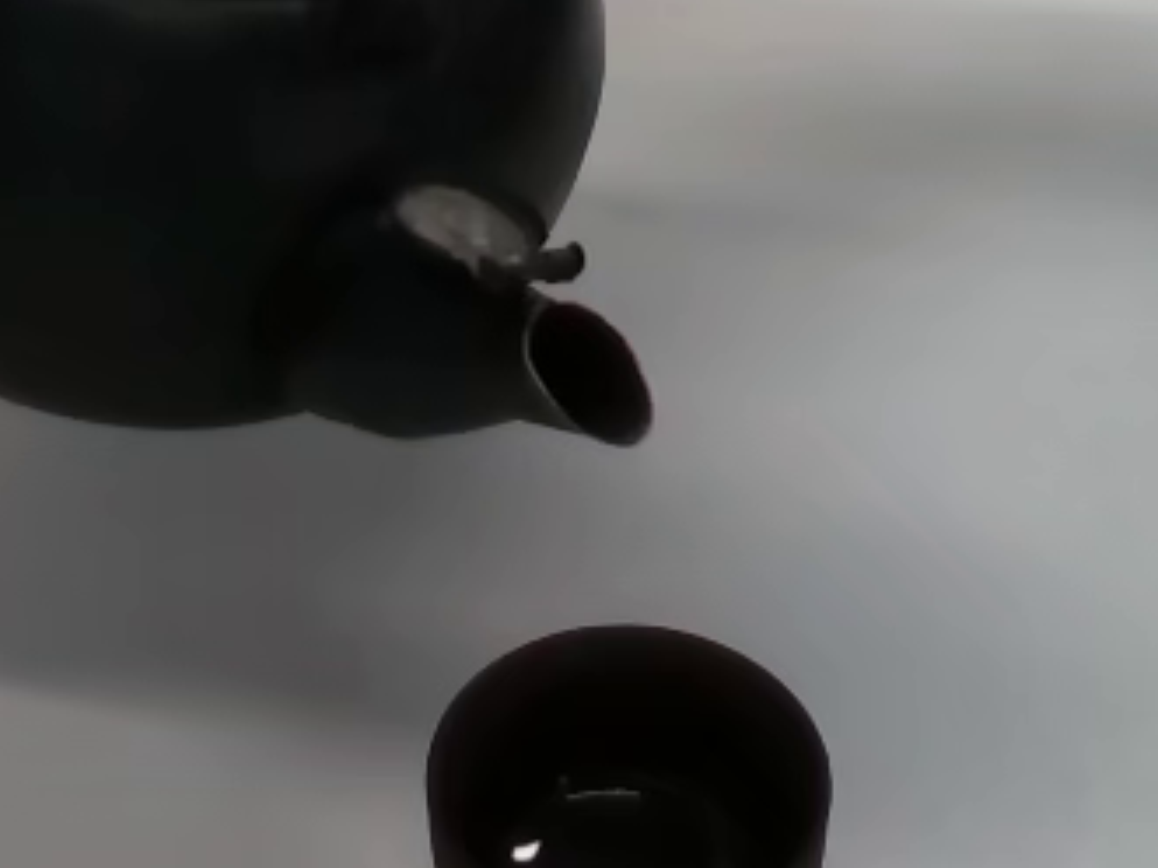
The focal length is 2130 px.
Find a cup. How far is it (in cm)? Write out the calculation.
Location: (631, 799)
Opposite edges: (428, 794), (830, 794)
Size in the image = 830 − 428 = 402 px
Physical size ≈ 5.2 cm
Distance from the camera = focal length × physical size / size in the image = 2130 × 5.2 / 402 = 27.6 cm
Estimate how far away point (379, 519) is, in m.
0.362
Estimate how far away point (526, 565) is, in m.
0.352
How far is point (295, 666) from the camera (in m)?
0.333
